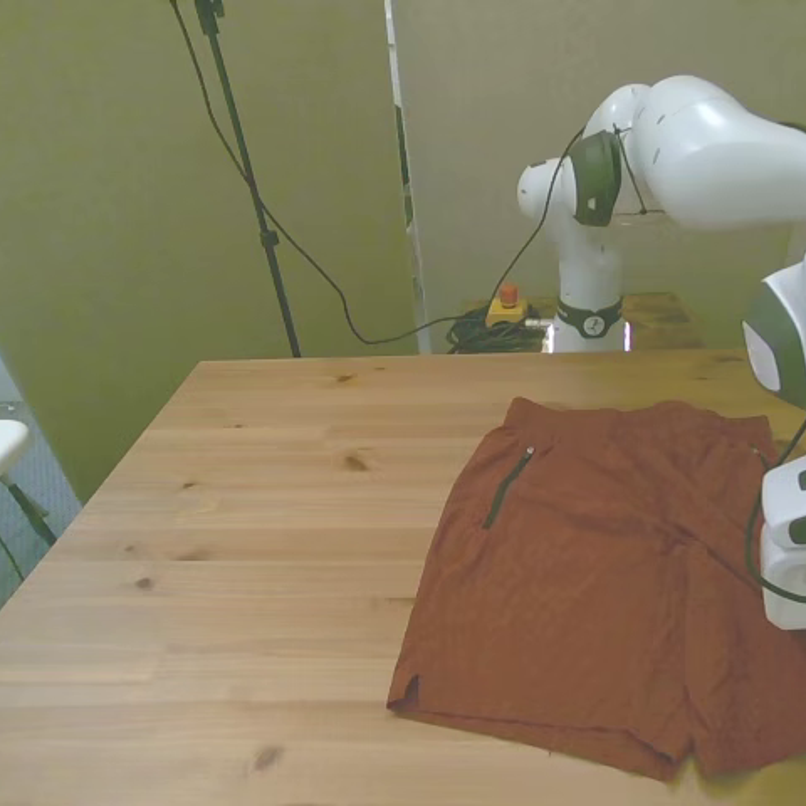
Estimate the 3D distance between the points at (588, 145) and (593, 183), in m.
0.045
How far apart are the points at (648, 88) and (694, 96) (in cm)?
6.9
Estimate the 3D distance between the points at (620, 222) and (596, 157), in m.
0.086
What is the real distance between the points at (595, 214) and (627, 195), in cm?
4.0
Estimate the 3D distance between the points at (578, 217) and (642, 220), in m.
0.076
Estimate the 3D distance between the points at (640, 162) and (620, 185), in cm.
9.6
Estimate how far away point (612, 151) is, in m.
0.715
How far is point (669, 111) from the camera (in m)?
0.601
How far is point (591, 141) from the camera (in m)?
0.730
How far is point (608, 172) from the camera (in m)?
0.710
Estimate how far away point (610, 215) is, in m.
0.754
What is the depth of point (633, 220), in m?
0.770
